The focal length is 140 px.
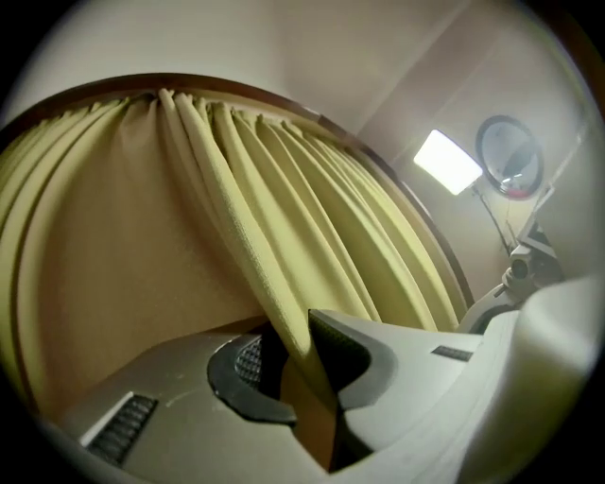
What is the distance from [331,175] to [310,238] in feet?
1.440

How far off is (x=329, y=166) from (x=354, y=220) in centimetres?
32.6

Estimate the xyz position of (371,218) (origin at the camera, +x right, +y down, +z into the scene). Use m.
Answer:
(0.275, -0.082, 0.517)

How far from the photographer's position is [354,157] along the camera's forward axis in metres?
1.049

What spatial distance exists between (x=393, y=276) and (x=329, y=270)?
0.286m

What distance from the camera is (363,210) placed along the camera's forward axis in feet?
1.704

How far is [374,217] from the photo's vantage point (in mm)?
536

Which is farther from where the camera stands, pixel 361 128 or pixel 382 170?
pixel 361 128

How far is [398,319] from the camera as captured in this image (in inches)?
13.93

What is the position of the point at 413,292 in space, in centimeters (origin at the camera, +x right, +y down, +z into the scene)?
(37.8, 17.8, 39.1)

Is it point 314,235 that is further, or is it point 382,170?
point 382,170

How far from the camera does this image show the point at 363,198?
27.53 inches

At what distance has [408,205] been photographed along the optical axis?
888 millimetres

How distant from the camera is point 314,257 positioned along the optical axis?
25.1 centimetres

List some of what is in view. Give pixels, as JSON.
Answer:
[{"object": "bright lamp", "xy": [447, 160]}, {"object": "brown curtain rod", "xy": [236, 86]}, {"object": "round mirror", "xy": [510, 157]}]

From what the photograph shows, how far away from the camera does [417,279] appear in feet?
1.773

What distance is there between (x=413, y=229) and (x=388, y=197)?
0.277m

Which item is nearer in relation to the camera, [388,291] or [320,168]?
[388,291]
